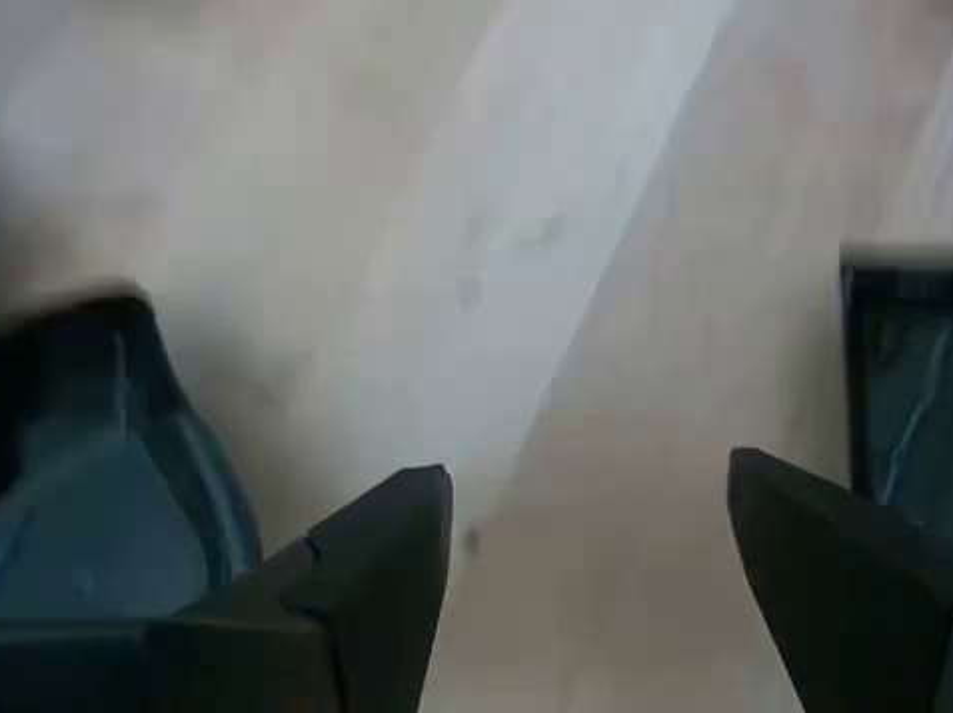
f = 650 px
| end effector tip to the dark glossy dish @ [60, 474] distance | 8.4 centimetres. |
